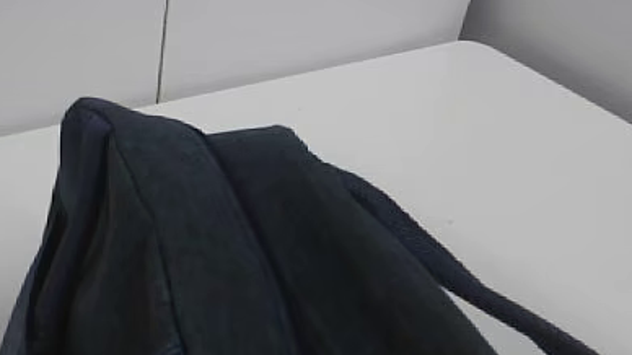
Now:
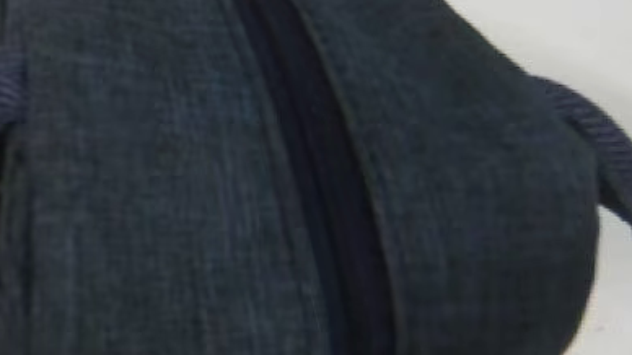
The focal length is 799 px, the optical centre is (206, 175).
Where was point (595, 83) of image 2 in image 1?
[598, 283]
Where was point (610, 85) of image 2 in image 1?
[612, 286]
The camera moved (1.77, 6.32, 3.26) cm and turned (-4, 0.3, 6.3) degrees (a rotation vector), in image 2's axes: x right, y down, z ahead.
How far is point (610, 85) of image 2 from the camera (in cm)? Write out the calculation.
Match in image 1: (612, 286)
Lens distortion: small
Corrected for the turn = (612, 286) rotated by (4, -0.3, -6.3) degrees = (611, 185)
Disparity in y = 185 - 85 = 100 px
Pixels from centre = 185 - 175 = 10 px
Depth = (focal length * move down - pixels from centre * move ahead) / disparity = (799 * 6.32 - 10 * 3.26) / 100 = (5049.68 - 32.6) / 100 = 5017.08 / 100 = 50.2 cm
